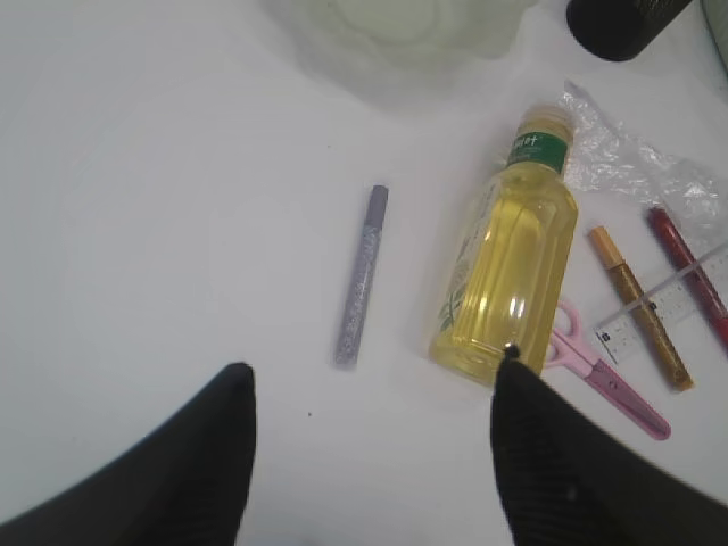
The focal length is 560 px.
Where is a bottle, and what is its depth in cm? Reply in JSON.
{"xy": [504, 290], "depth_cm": 33.0}
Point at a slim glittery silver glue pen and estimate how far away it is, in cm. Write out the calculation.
Location: (357, 300)
Opposite edges: (343, 367), (383, 186)
Size in the image = √((383 − 343)² + (367 − 186)²) = 185 px
Real size ≈ 12.7 cm
Depth = focal length × real size ÷ size in the image = 560 × 12.7 ÷ 185 = 38.4 cm
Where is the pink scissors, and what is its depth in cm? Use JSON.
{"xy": [575, 353], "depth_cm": 38.0}
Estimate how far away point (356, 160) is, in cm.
40.2
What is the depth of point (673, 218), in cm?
44.6
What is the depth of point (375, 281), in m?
0.373
